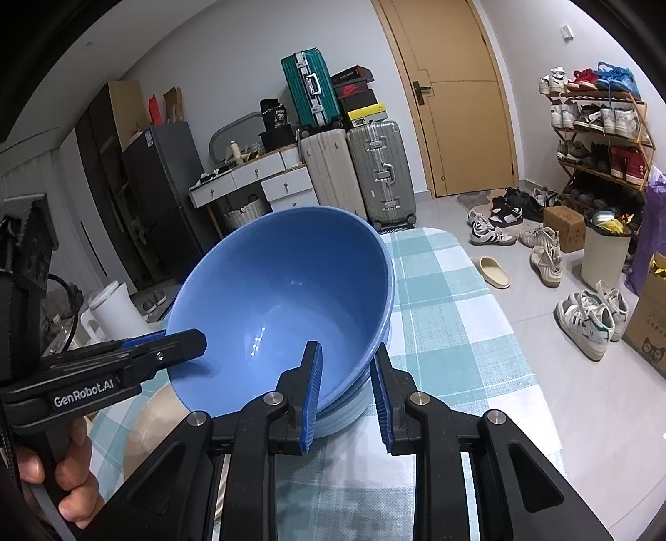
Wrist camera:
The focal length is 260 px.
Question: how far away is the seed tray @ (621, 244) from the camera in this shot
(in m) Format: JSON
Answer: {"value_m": null}

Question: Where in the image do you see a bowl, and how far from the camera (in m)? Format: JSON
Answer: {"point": [283, 300], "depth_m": 0.24}

